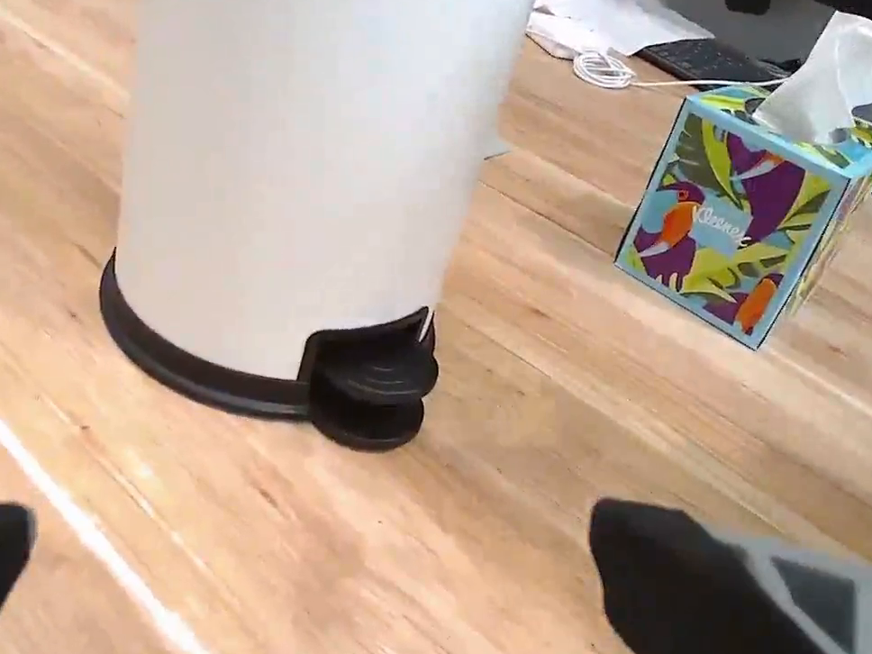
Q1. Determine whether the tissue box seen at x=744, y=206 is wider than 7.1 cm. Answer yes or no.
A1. Yes

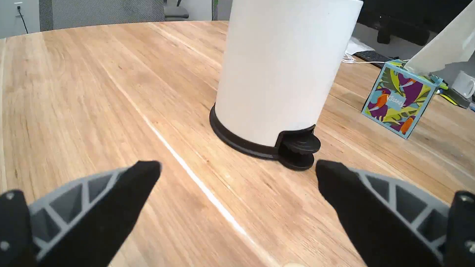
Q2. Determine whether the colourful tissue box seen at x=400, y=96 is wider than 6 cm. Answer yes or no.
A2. Yes

